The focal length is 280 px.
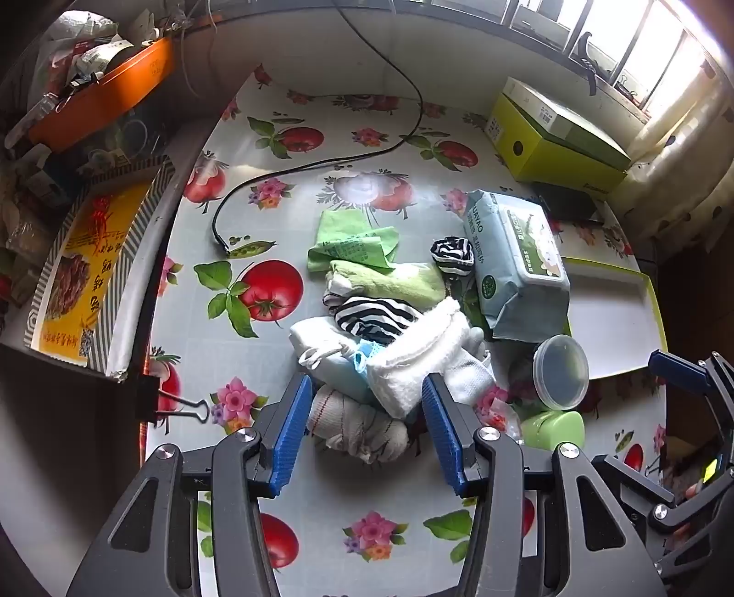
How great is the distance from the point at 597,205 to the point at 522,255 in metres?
0.398

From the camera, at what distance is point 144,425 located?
0.687ft

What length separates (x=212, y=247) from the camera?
28.6 cm

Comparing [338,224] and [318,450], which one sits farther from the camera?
[338,224]

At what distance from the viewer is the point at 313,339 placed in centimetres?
21.1

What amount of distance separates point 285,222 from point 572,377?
34.4 cm

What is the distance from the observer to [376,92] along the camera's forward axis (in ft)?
1.354

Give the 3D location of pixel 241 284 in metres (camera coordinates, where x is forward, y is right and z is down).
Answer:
(0.275, -0.129, -0.025)

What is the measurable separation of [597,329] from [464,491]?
36.9 cm

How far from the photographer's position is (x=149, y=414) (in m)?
0.215

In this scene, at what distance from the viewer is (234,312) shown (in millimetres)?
264

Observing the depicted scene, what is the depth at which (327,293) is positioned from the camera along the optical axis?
0.253m

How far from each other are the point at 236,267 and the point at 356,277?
140 millimetres

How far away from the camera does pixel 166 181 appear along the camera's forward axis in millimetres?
321

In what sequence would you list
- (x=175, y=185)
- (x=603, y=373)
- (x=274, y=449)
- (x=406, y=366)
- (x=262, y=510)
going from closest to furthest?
(x=274, y=449)
(x=406, y=366)
(x=262, y=510)
(x=603, y=373)
(x=175, y=185)

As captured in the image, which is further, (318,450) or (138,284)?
(138,284)

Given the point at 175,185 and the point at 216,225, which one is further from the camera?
the point at 175,185

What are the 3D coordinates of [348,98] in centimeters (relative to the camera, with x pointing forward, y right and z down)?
(41.8, -3.0, -38.8)

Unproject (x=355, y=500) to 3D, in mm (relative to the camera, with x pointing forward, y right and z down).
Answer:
(211, -8, 172)

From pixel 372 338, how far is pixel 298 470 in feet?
0.451

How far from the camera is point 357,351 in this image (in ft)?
0.623

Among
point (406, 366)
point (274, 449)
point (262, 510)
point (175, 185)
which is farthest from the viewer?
point (175, 185)

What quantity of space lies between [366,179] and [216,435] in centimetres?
34.2
